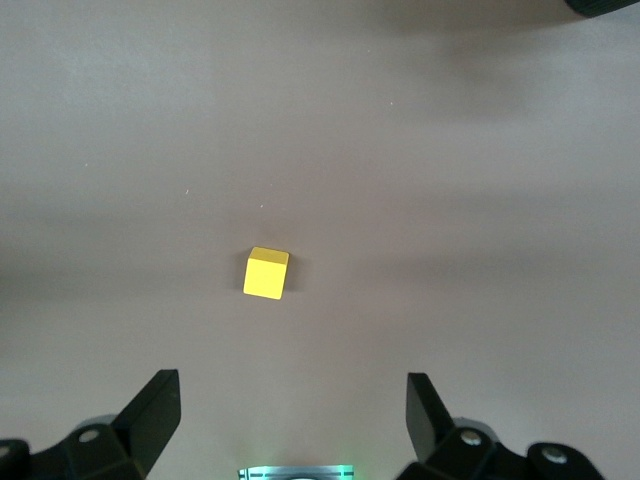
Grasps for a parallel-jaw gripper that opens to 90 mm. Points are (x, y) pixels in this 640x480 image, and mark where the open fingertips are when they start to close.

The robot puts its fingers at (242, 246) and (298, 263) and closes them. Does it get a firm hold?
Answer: Yes

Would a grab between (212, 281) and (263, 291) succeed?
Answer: No

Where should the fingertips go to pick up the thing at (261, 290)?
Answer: [[241, 266], [293, 274]]

